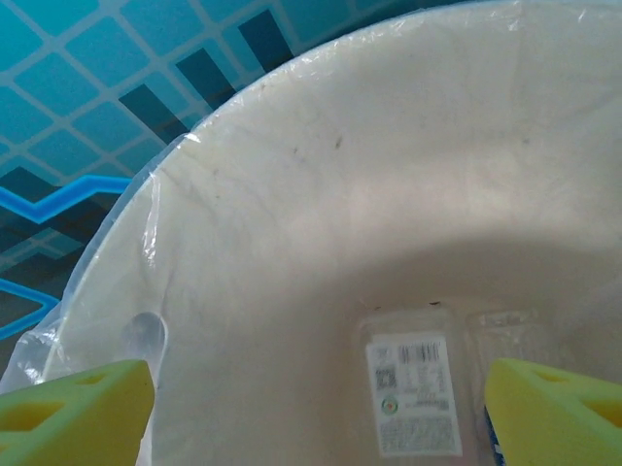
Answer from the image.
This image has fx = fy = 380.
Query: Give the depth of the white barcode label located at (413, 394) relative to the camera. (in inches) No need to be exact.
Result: approx. 13 in
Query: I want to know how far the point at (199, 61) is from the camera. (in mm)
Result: approx. 222 mm
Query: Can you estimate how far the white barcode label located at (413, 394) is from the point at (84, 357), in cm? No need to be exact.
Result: approx. 26 cm
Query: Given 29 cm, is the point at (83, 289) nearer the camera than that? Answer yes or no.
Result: yes
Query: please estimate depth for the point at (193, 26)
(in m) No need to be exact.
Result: approx. 0.20 m
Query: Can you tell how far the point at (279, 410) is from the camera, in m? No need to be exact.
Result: approx. 0.26 m
